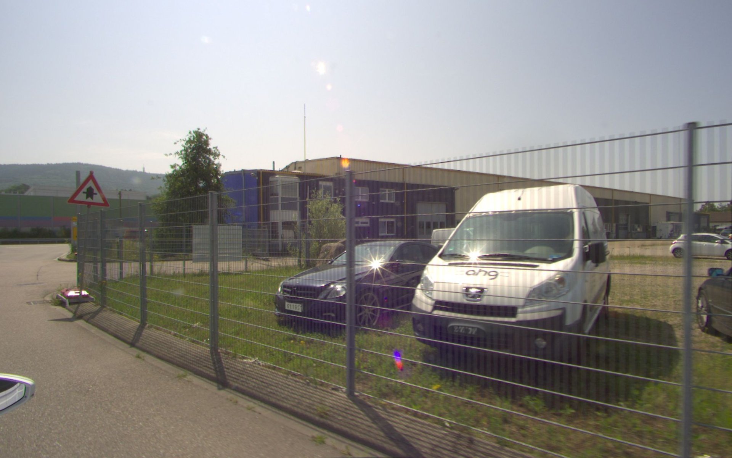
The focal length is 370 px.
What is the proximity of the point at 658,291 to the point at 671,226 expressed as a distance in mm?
70441

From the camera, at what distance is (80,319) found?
7.21 metres

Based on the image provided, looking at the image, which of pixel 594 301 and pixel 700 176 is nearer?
pixel 700 176

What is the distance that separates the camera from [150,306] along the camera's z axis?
8.14 meters

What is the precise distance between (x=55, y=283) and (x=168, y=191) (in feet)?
58.4

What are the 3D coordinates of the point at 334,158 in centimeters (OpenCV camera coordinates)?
(-294, -690, 3475)

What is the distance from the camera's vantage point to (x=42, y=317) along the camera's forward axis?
284 inches

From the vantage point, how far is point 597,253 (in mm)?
4356

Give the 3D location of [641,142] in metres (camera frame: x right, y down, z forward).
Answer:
(1.65, -0.54, 2.25)

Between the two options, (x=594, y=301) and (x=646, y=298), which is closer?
(x=594, y=301)

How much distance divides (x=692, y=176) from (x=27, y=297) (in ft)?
41.7

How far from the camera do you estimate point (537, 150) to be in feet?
8.41

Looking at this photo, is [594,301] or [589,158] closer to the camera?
[589,158]

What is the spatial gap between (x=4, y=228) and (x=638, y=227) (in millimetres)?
103490

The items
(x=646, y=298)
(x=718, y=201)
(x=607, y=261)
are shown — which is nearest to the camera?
(x=718, y=201)

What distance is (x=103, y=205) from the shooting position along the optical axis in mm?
9040

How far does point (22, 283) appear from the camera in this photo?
1221 centimetres

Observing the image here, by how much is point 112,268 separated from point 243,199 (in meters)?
27.1

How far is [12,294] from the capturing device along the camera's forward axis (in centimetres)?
1009

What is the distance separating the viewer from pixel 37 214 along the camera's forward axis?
56.5 metres

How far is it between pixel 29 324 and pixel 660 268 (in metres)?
21.6

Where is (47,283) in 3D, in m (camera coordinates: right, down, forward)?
(-10.48, 1.51, 12.29)

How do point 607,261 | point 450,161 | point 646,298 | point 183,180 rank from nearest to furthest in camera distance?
1. point 450,161
2. point 607,261
3. point 646,298
4. point 183,180
